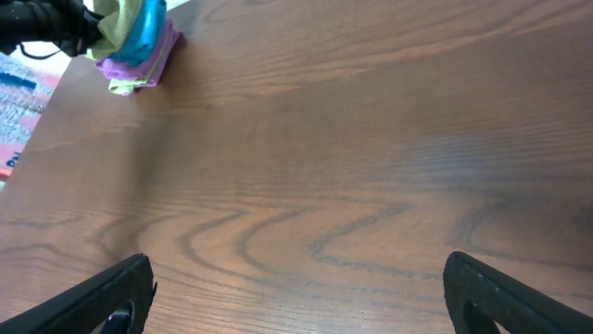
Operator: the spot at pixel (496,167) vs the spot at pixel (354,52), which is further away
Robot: The spot at pixel (354,52)
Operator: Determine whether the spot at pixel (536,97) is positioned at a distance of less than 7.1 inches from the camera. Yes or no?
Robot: No
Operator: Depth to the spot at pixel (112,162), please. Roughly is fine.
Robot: Approx. 22 inches
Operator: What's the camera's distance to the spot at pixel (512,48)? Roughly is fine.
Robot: Approx. 12 inches
